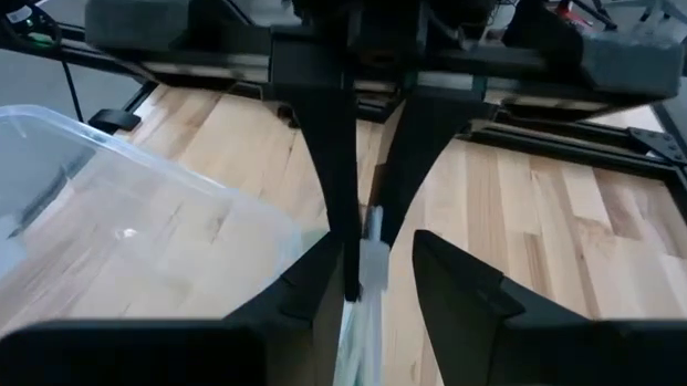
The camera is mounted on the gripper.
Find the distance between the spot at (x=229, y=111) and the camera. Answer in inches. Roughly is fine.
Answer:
20 in.
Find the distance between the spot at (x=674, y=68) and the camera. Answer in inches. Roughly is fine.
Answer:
4 in.
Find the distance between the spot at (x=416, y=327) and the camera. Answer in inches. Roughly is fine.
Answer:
13 in.
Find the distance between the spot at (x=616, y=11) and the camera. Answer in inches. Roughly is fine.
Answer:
112 in.
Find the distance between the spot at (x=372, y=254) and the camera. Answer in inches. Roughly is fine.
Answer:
5 in.
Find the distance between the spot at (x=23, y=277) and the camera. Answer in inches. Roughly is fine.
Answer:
13 in.
